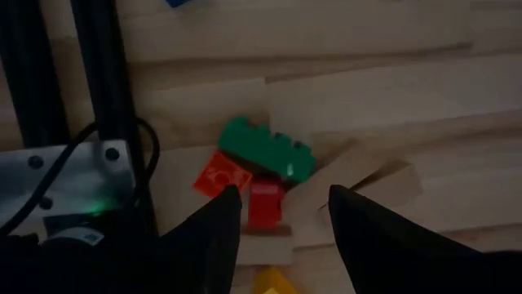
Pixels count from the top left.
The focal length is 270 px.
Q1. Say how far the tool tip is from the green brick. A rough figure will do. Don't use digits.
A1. sixty-eight millimetres

